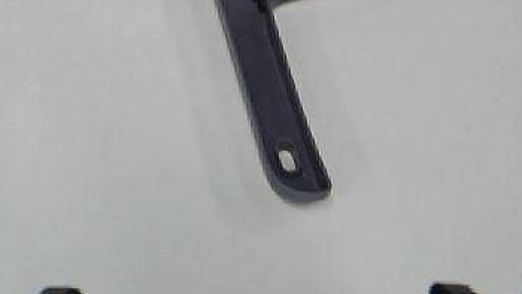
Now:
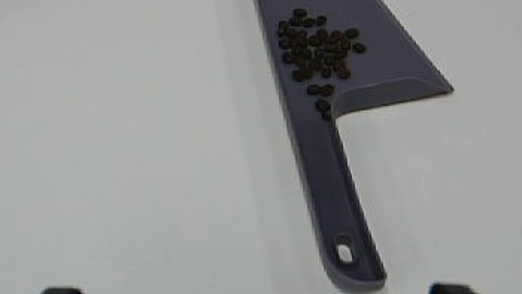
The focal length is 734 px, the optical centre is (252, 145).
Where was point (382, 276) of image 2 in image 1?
[327, 186]
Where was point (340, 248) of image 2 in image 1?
[282, 155]
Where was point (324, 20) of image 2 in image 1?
out of view
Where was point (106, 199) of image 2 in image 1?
[22, 108]
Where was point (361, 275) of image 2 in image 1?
[306, 186]
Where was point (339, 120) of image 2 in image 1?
[276, 11]
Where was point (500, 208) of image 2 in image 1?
[446, 104]
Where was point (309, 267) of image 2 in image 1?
[249, 177]
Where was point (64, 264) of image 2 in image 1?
out of view
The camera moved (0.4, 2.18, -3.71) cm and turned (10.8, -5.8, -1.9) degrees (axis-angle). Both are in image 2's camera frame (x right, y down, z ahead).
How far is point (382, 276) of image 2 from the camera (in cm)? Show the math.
In image 1: (327, 186)
Lens distortion: small
With the camera's turn undone = (327, 186) rotated by (-10.8, 5.8, 1.9) degrees = (403, 334)
Shift in y = 334 - 276 = 58 px
Pixels from centre = 334 - 145 = 189 px
Depth = (focal length * move down - pixels from centre * move ahead) / shift = (734 * 2.18 - 189 * (-3.71)) / 58 = (1600.12 - (-701.19)) / 58 = 2301.31 / 58 = 39.7 cm
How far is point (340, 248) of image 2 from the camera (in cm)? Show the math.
In image 1: (282, 155)
Lens distortion: small
With the camera's turn undone = (282, 155) rotated by (-10.8, 5.8, 1.9) degrees = (356, 299)
Shift in y = 299 - 248 = 51 px
Pixels from centre = 299 - 145 = 154 px
Depth = (focal length * move down - pixels from centre * move ahead) / shift = (734 * 2.18 - 154 * (-3.71)) / 51 = (1600.12 - (-571.34)) / 51 = 2171.46 / 51 = 42.6 cm
